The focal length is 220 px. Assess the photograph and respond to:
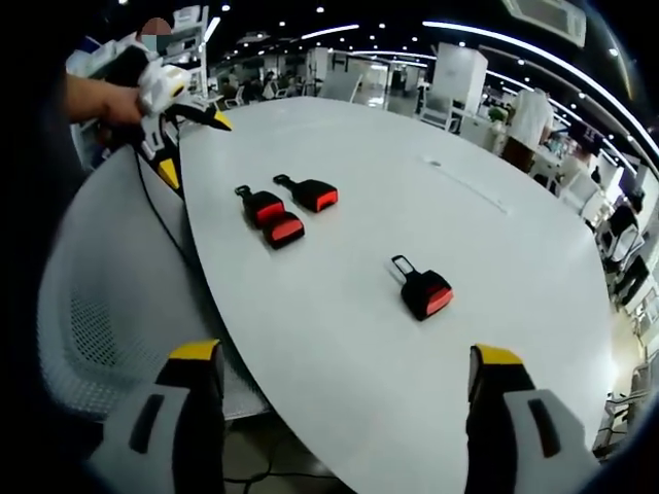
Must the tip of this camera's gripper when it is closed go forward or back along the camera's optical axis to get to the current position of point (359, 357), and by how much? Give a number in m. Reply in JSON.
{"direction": "forward", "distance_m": 0.068}

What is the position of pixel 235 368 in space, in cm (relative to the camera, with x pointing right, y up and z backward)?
(-10.4, -12.0, -18.2)

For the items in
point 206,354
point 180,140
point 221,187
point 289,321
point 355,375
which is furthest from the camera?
point 180,140

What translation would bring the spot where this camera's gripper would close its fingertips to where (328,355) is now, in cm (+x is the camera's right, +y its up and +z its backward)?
(-1.2, -3.9, -6.9)

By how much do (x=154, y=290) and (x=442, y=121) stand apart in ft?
11.367

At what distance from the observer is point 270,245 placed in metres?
0.293

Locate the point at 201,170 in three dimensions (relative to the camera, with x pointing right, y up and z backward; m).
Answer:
(-0.369, 0.221, -0.477)

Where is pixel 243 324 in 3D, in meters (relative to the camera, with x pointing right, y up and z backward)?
(-0.101, -0.079, -0.210)

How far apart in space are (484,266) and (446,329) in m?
0.144

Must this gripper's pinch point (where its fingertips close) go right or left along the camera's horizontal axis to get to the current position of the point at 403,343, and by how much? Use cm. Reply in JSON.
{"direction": "right", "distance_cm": 6.4}

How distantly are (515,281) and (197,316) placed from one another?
0.465m

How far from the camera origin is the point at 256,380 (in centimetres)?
17.0

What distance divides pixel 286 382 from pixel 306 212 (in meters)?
0.256

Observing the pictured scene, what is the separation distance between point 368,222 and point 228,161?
44.3 centimetres

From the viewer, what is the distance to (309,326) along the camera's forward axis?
215mm

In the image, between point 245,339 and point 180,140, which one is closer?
point 245,339

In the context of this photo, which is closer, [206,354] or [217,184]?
[206,354]

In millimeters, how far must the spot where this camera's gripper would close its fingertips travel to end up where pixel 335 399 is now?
82

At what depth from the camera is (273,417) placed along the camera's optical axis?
15.1 cm

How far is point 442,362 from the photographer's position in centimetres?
18.7

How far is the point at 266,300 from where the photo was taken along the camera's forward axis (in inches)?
9.19

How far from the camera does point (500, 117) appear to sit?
80.39 inches

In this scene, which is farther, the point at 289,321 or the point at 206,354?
the point at 289,321

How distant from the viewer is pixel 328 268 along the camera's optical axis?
0.271m

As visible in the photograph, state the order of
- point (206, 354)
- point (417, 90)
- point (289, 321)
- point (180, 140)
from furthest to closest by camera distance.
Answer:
point (417, 90) > point (180, 140) > point (289, 321) > point (206, 354)

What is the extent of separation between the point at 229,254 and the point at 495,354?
30.7 cm

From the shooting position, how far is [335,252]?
0.289 meters
